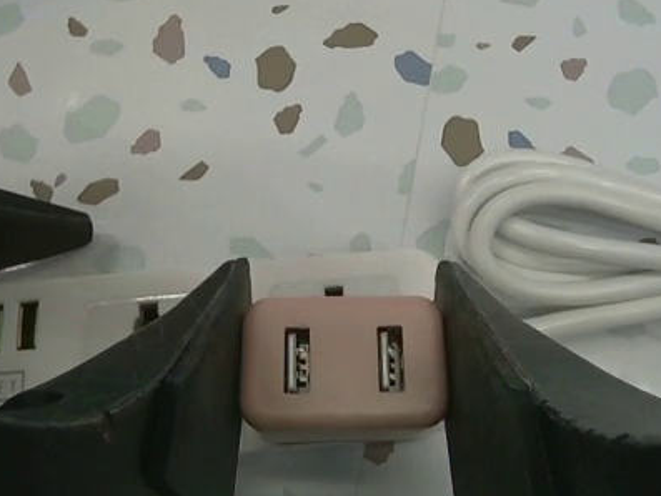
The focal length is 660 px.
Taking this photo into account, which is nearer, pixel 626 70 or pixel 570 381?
pixel 570 381

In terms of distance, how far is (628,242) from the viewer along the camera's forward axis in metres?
0.196

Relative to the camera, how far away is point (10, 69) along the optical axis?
0.234 meters

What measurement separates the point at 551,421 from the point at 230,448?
0.241 ft

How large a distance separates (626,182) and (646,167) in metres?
0.041

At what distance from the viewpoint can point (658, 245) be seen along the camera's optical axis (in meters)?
0.193

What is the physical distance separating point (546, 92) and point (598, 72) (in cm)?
2.2

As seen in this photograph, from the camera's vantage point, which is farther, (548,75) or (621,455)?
(548,75)

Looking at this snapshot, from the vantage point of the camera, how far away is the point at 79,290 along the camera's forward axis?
18.1cm

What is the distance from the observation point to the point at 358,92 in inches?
9.03

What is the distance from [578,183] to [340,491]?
11.2 centimetres

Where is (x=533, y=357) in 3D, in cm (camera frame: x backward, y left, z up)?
(-9.2, -2.8, -1.5)

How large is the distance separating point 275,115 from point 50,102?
80mm

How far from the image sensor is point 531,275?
0.647 ft

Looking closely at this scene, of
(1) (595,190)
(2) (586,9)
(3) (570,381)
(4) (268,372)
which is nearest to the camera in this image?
(3) (570,381)

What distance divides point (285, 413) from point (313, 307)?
0.021 m

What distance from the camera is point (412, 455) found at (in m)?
0.194

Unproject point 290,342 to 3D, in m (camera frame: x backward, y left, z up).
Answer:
(-0.128, 0.008, -0.018)

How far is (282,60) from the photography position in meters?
0.234

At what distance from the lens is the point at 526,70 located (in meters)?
0.231

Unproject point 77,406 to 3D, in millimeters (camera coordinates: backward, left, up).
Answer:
(-74, 28, -17)

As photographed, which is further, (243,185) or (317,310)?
(243,185)

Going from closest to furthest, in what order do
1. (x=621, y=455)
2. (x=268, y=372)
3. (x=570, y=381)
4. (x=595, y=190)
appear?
(x=621, y=455) < (x=570, y=381) < (x=268, y=372) < (x=595, y=190)
